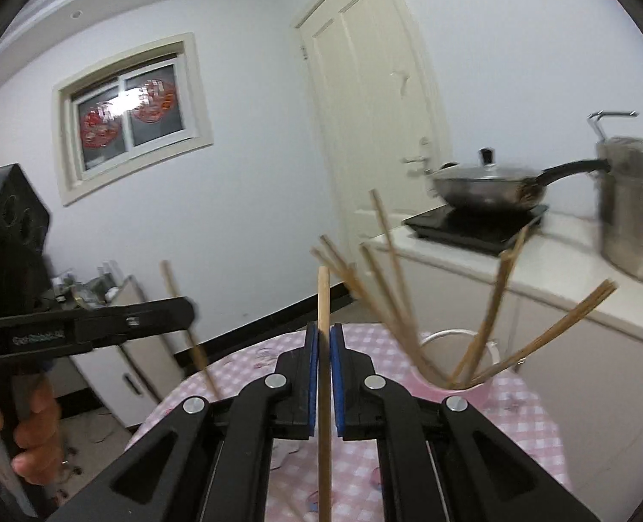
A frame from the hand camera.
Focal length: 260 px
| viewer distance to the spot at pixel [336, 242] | 1841 millimetres |
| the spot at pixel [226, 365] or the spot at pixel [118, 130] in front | The spot at pixel [226, 365] |
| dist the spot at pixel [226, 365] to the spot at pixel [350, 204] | 1325 millimetres |
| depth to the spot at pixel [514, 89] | 508 millimetres |
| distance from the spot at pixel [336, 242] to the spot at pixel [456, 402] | 1785 millimetres |
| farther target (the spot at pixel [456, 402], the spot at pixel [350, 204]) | The spot at pixel [350, 204] |
